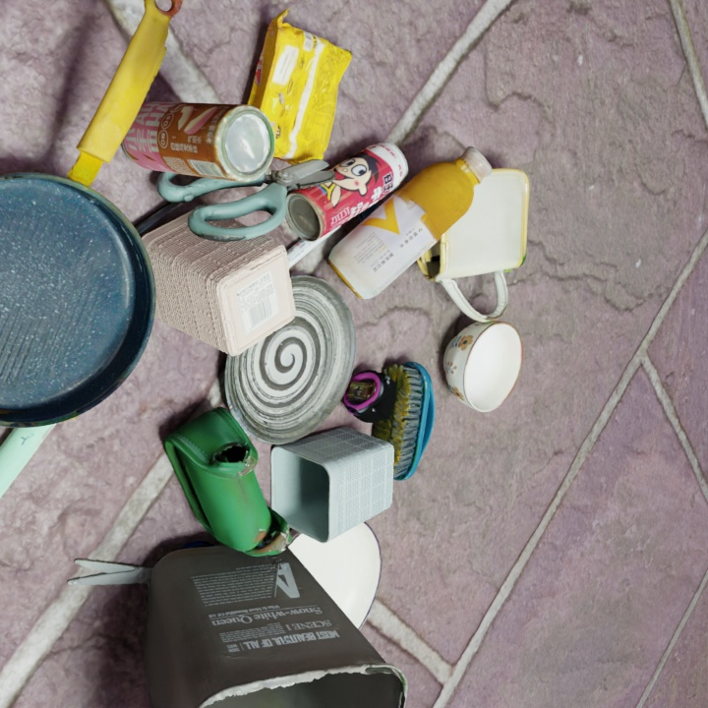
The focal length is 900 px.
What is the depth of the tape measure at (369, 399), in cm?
100.4
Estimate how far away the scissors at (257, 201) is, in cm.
79.5
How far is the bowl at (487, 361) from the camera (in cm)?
111.7
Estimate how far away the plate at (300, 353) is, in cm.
93.7
